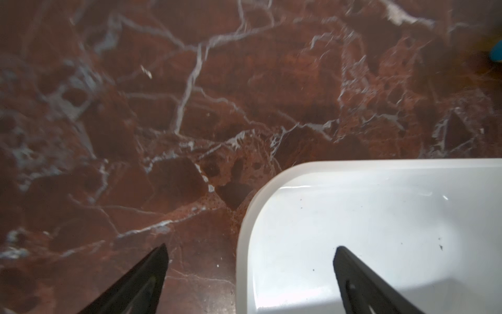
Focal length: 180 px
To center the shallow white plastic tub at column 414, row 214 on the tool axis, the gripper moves 6.7 inches to the right and 1.7 inches down.
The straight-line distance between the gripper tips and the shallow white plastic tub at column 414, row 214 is 7.4 inches.
